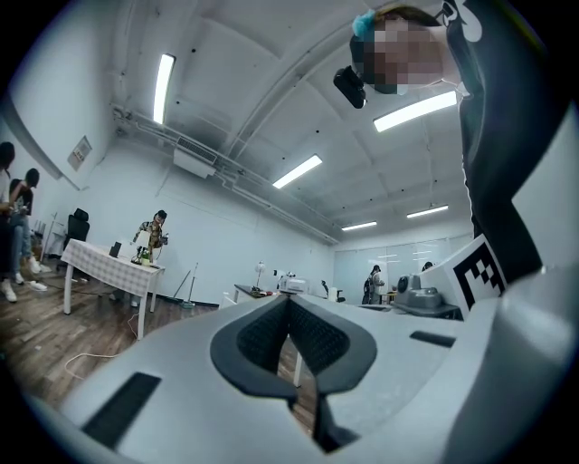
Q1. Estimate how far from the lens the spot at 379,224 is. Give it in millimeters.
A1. 4838 millimeters

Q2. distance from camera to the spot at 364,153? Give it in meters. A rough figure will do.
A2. 2.60 meters

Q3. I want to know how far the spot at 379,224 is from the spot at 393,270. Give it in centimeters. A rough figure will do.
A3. 188 centimeters

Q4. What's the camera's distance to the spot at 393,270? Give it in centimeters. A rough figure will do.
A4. 387 centimeters

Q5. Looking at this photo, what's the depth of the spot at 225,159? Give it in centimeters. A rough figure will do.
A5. 285 centimeters

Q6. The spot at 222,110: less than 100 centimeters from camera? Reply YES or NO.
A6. NO

